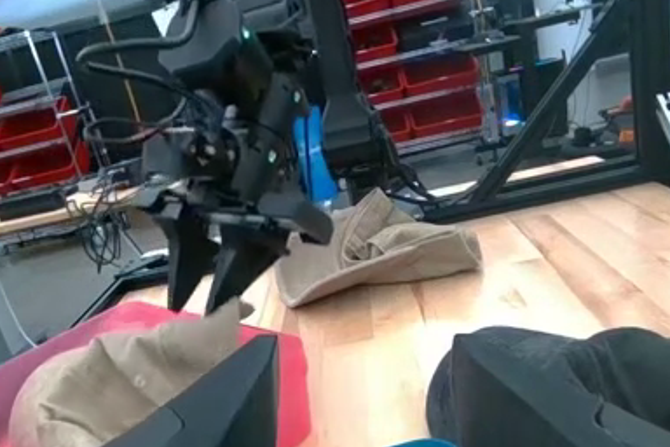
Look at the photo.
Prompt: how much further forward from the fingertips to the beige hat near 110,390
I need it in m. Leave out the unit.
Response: 0.218

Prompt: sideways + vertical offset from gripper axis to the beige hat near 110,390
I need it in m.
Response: 0.145 left; 0.145 down

